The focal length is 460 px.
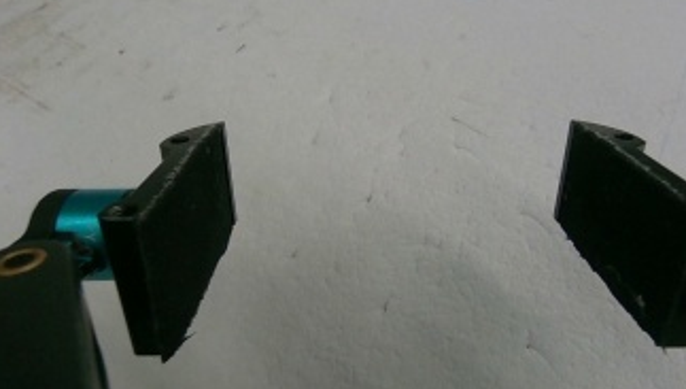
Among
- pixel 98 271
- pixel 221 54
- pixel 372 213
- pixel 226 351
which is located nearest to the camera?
pixel 98 271

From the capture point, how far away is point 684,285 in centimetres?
7.2

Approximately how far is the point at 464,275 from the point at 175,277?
0.078 metres

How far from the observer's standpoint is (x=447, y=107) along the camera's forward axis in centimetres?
15.7

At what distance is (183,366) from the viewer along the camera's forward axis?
0.377 feet

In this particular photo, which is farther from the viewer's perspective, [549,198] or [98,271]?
[549,198]

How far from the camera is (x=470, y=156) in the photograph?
14.7 centimetres

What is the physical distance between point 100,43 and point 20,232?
79 millimetres

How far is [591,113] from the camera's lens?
15.3 cm

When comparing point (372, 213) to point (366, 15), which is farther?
point (366, 15)

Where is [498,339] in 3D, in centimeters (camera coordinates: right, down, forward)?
(4.0, 3.7, 11.8)

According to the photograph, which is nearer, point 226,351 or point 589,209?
point 589,209

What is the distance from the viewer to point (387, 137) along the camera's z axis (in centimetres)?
15.1

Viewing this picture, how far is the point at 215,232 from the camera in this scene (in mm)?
99

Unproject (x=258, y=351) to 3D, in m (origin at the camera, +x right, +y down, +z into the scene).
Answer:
(-0.021, 0.039, 0.117)

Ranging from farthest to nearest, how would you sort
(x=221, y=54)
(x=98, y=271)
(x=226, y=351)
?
(x=221, y=54), (x=226, y=351), (x=98, y=271)

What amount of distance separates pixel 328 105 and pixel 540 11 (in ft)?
0.320

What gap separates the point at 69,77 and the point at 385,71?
0.370ft

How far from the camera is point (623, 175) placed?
3.32 inches

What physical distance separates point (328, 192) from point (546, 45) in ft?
0.339

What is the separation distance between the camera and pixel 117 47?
17.2cm

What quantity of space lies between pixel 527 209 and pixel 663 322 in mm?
63

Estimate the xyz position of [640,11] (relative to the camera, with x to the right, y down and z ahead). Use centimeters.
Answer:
(12.0, -7.4, 17.8)
